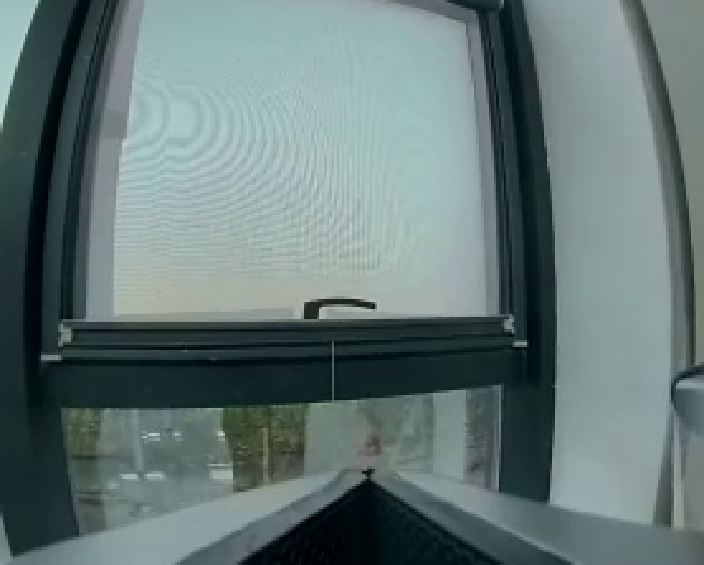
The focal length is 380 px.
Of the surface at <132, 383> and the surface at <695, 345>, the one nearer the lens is the surface at <695, 345>.
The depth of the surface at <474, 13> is 31.1in.
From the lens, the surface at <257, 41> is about 26.8in away.
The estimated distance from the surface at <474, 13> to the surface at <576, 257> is 24.8in.
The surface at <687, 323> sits 16.8in from the camera.
